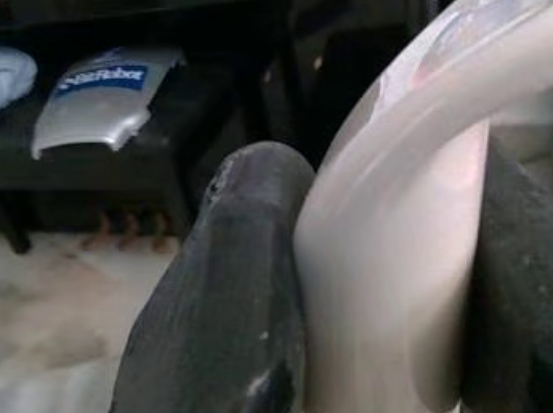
Query: Quick one: the point at (48, 82) or the point at (433, 325), which is farther out from the camera?
Result: The point at (48, 82).
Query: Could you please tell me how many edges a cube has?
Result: A cube has 12 edges.
Query: From the camera, how far is the point at (356, 154)? Measure in meters. No need to be exact.
Result: 0.06 meters.
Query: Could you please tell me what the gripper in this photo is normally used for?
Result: Grasping and holding objects
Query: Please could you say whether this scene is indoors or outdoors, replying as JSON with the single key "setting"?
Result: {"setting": "indoors"}
Query: Does the point at (34, 111) or the point at (340, 229) sit farther from the camera?
Result: The point at (34, 111).
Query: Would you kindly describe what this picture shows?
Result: Two dark gripper fingers are on either side of a smooth, curved, whitish object, with a silver panel bearing a blue label on a black piece of furniture in the background.
Query: So how far away from us is the point at (403, 320) in this picture? Measure in meters. No need to be exact.
Result: 0.07 meters.
